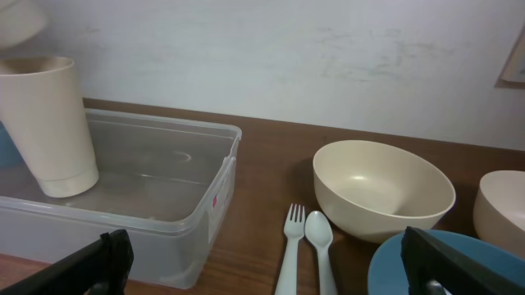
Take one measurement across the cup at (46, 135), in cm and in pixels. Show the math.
True span ≈ 18.0 cm
Endpoints: (30, 57), (60, 197)
Span in pixels = √((60 - 30)² + (197 - 57)²) = 143 px
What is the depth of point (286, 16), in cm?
52.7
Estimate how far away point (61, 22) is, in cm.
62.4
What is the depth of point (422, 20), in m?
0.485
